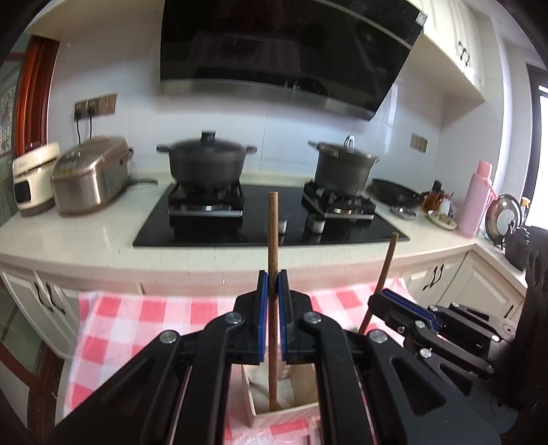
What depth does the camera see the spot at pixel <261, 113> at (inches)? 31.4 inches
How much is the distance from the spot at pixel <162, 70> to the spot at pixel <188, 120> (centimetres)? 25.9 centimetres
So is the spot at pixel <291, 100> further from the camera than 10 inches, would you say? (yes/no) Yes
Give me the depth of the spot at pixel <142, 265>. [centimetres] 34.7 centimetres
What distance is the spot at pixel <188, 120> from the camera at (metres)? 0.741 metres
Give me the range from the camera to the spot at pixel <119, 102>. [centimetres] 60.4 centimetres
